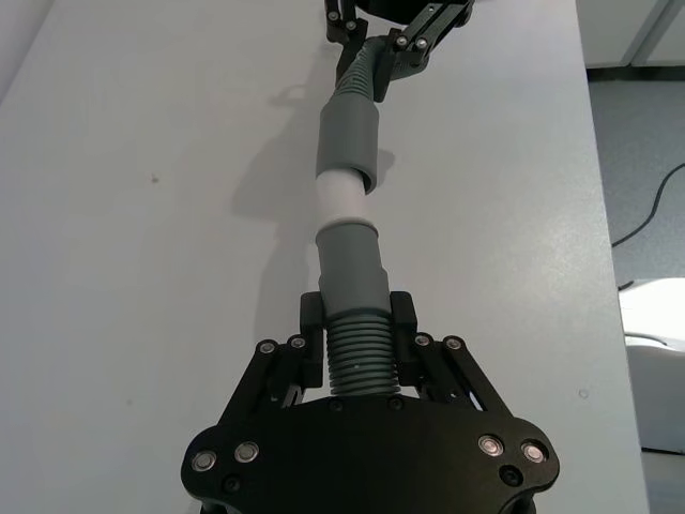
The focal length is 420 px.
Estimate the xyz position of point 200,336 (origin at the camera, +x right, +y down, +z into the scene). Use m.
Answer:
(-0.084, 0.047, 0.251)

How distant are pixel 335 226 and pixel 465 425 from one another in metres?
0.085

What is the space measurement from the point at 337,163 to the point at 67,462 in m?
0.212

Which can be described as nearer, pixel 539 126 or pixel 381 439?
pixel 381 439

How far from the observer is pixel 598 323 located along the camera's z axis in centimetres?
22.9

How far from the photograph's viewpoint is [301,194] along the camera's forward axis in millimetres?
279

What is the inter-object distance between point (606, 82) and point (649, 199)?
14.00 inches

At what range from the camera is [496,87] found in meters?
0.298

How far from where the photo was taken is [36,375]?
0.246 metres

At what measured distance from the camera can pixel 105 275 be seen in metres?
0.272

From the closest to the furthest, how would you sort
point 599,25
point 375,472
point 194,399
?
point 375,472 < point 194,399 < point 599,25

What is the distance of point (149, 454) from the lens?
22.2cm

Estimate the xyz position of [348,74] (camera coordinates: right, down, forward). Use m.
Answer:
(0.003, -0.085, 0.194)

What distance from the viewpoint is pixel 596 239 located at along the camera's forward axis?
0.823 ft

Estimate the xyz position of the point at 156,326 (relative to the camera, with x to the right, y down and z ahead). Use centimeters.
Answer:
(-11.3, 4.1, 25.6)

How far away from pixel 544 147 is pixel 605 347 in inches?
5.24

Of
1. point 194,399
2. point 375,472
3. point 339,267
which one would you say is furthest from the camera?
point 194,399

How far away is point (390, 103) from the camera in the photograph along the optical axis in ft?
0.980

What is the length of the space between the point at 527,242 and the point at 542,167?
5.6 centimetres

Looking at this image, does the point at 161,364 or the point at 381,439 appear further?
the point at 161,364

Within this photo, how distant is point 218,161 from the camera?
0.294 metres

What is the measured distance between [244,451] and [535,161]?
0.255m

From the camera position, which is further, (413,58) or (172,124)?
(172,124)
